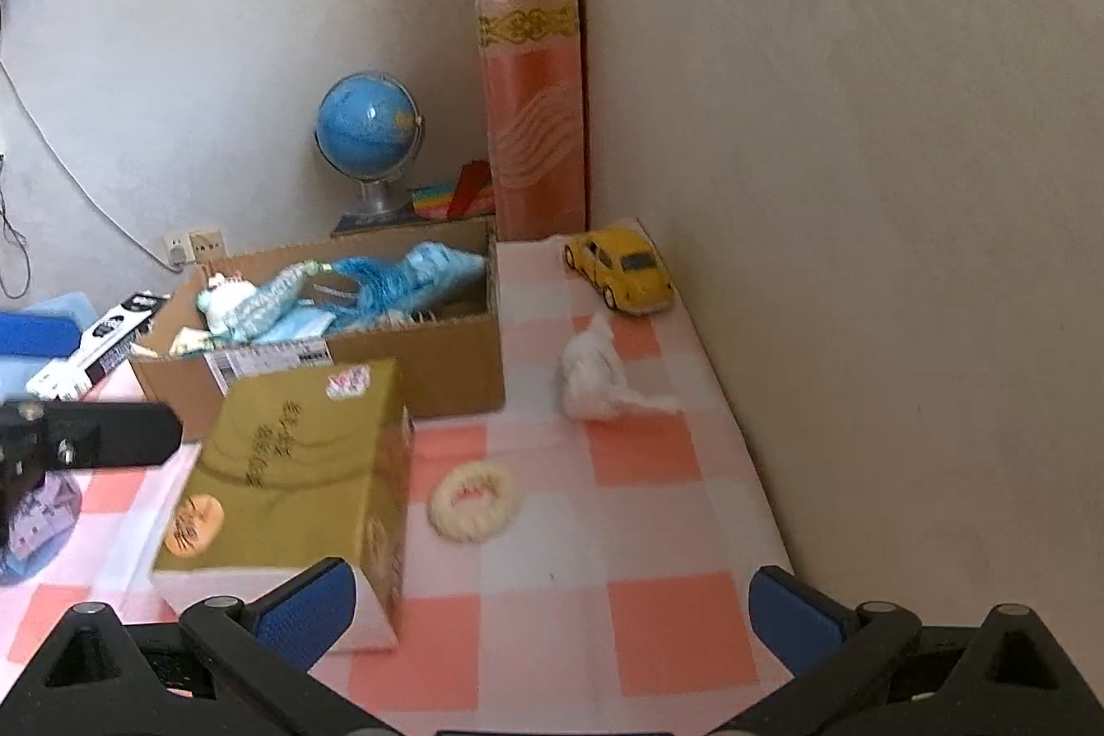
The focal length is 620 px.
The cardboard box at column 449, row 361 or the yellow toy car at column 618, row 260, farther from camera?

yellow toy car

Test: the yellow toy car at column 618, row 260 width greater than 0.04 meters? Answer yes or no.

yes

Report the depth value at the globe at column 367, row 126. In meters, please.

0.973

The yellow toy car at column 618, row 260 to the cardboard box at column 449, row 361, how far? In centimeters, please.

16.3

